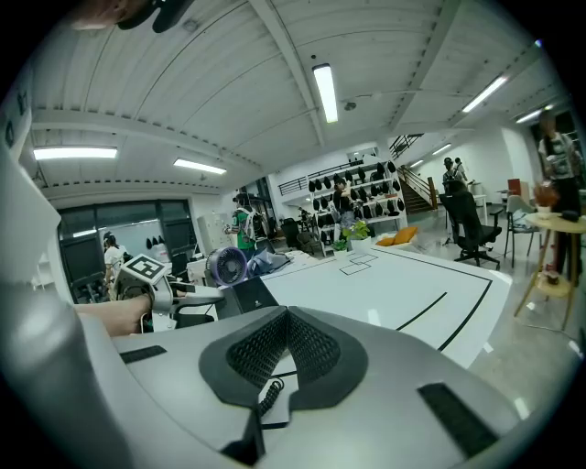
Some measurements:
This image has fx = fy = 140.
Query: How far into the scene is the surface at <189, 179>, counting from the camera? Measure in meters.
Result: Its depth is about 3.136 meters.
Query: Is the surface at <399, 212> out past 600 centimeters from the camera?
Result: nope
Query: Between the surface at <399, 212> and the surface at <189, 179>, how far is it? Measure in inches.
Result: I'd say 205.8 inches.
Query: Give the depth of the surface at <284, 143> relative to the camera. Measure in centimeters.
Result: The camera is 288.4 centimeters from the surface at <284, 143>.
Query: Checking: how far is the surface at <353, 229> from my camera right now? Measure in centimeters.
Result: The depth is 56.8 centimeters.
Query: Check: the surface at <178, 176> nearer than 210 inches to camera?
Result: yep
